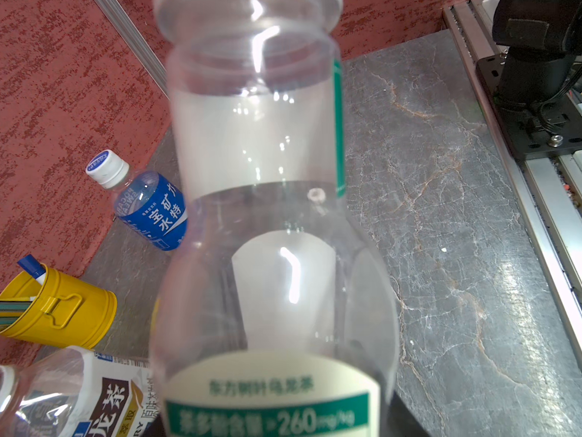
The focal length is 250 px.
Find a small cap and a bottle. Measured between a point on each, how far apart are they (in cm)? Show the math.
Small cap: at (106, 168), depth ≈ 23.8 cm
Bottle: at (149, 202), depth ≈ 26.1 cm
Offset across the image ≈ 4.0 cm
Depth offset = 26.1 − 23.8 = 2.3 cm
Total distance = √(offset across the image² + depth offset²) = √(4.0² + 2.3²) = 4.6 cm
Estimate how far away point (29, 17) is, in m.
0.485
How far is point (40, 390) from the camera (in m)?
0.144
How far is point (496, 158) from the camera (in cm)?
31.7
